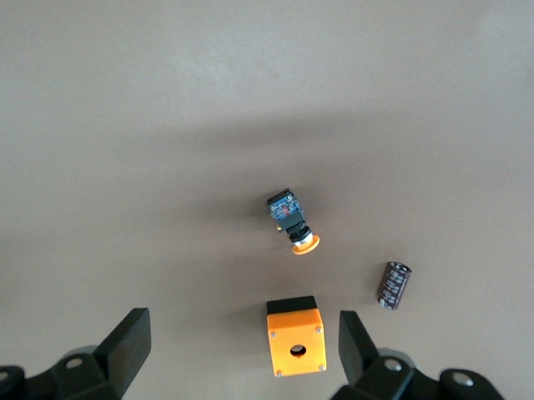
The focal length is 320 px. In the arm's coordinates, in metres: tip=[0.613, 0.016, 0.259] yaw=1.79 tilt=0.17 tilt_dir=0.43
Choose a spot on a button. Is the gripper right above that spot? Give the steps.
Button: pixel (292, 220)
Going straight down, the gripper lands at: (251, 190)
Offset right in the image ≈ 0.051 m
Offset up in the image ≈ -0.032 m
Image right, in the arm's axes = (cos(yaw), sin(yaw)) = (cos(1.79), sin(1.79)) = (-0.217, 0.976)
Image up, in the arm's axes = (-sin(yaw), cos(yaw)) = (-0.976, -0.217)
Move = offset right * image right + offset up * image up = 0.051 * (-0.217, 0.976) + (-0.032) * (-0.976, -0.217) = (0.020, 0.057) m
New position = tip + move = (0.613, 0.016) + (0.020, 0.057) = (0.633, 0.073) m
Length of the move = sqrt(0.020^2 + 0.057^2) = 0.060 m
Lined up (within 0.02 m)? 0.060 >= 0.02, so no
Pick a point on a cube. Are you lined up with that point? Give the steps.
Cube: pixel (295, 337)
Going straight down, the gripper lands at: (251, 190)
Offset right in the image ≈ 0.053 m
Offset up in the image ≈ -0.184 m
Image right, in the arm's axes = (cos(yaw), sin(yaw)) = (cos(1.79), sin(1.79)) = (-0.217, 0.976)
Image up, in the arm's axes = (-sin(yaw), cos(yaw)) = (-0.976, -0.217)
Move = offset right * image right + offset up * image up = 0.053 * (-0.217, 0.976) + (-0.184) * (-0.976, -0.217) = (0.168, 0.092) m
New position = tip + move = (0.613, 0.016) + (0.168, 0.092) = (0.781, 0.108) m
Length of the move = sqrt(0.168^2 + 0.092^2) = 0.192 m
Lined up (within 0.02 m)? 0.192 >= 0.02, so no
